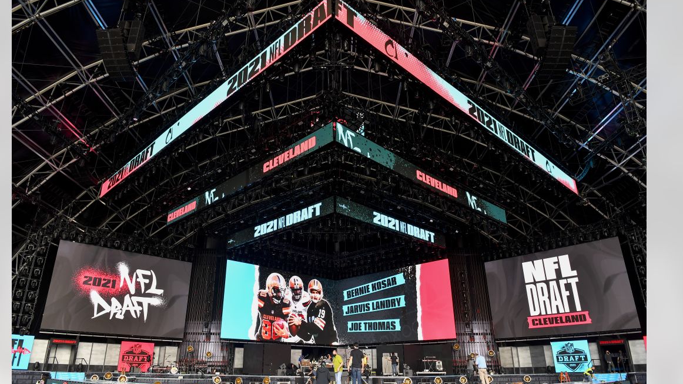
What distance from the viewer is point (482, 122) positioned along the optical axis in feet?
34.3

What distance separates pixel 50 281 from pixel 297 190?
13989 millimetres

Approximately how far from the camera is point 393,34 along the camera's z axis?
30.8 ft

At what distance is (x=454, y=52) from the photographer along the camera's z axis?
18313 millimetres

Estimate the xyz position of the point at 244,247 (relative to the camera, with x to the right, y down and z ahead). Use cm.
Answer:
(-578, 331, 2525)

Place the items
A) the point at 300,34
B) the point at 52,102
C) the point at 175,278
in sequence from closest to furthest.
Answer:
the point at 300,34, the point at 52,102, the point at 175,278

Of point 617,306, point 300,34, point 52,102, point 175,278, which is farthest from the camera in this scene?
point 175,278

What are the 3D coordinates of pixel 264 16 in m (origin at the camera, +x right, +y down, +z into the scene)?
(-3.00, -6.80, 16.40)

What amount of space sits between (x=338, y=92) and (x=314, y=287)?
664 inches

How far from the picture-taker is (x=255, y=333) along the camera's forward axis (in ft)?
80.1

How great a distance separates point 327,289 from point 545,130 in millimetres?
16598

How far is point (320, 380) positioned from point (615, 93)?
16.0 meters

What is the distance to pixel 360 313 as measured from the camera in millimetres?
27979

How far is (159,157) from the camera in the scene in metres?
12.0

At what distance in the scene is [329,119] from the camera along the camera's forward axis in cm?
1466

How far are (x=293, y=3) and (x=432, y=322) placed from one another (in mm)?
18193

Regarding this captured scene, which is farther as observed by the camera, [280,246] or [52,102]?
[280,246]

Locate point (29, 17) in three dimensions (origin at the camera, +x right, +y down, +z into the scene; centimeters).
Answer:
(-1047, -583, 1394)

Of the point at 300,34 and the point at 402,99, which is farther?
the point at 402,99

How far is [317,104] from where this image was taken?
50.1 feet

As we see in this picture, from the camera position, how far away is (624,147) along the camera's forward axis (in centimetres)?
2008

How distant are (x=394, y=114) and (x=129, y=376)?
16.8 m

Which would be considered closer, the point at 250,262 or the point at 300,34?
the point at 300,34
